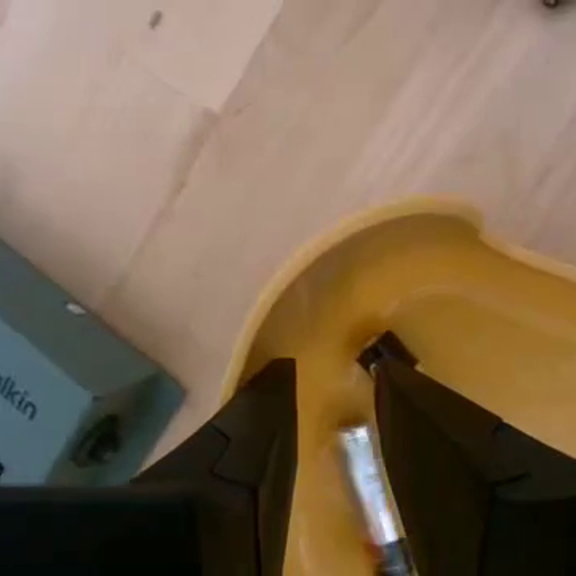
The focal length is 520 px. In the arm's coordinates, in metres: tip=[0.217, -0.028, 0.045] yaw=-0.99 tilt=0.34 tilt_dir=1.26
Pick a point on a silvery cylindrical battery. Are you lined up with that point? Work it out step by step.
Silvery cylindrical battery: at (356, 434)
Spot straight below the gripper: (356, 343)
Offset right in the image ≈ 0.001 m
Offset up in the image ≈ -0.028 m
Image right, in the arm's axes = (cos(yaw), sin(yaw)) = (cos(-0.99), sin(-0.99)) = (0.549, -0.836)
Image up, in the arm's axes = (-sin(yaw), cos(yaw)) = (0.836, 0.549)
Move = offset right × image right + offset up × image up = 0.001 × (0.549, -0.836) + (-0.028) × (0.836, 0.549) = (-0.023, -0.016) m
Goal = tip + move = (0.217, -0.028) + (-0.023, -0.016) = (0.194, -0.044) m
Distance to move = √((-0.023)² + (-0.016)²) = 0.028 m
Lined up (within 0.02 m)? 0.028 ≥ 0.02, so no
